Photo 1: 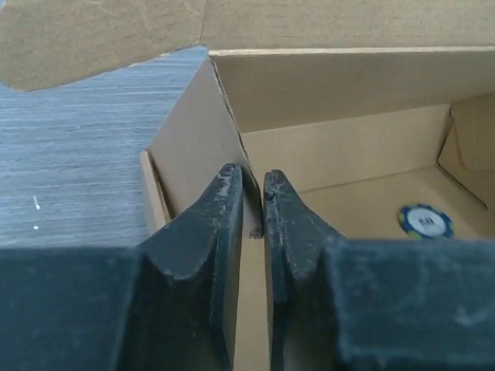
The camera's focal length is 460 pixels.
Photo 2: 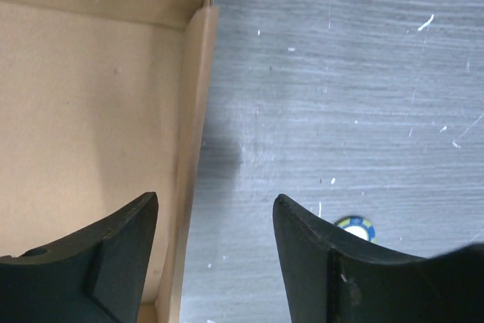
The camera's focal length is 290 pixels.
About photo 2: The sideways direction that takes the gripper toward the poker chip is right.
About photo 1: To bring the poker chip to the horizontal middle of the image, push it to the left.
